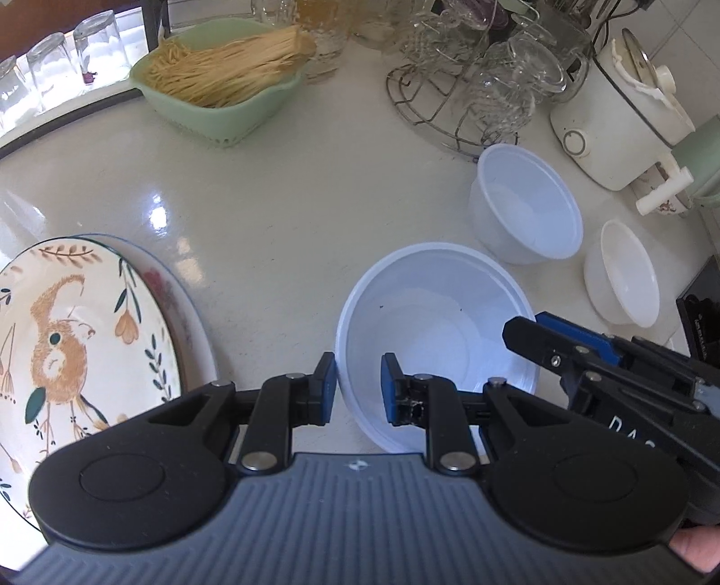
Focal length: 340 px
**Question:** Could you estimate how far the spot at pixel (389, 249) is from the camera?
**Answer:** 25.6 centimeters

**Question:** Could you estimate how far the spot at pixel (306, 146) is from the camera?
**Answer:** 27.5 centimeters

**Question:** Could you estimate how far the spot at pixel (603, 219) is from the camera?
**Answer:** 35.6 centimeters

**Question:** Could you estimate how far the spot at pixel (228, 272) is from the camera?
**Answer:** 21.9 centimeters

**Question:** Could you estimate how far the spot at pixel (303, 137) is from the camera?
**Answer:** 27.7 centimeters

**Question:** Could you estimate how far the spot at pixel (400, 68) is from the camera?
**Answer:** 35.4 centimeters

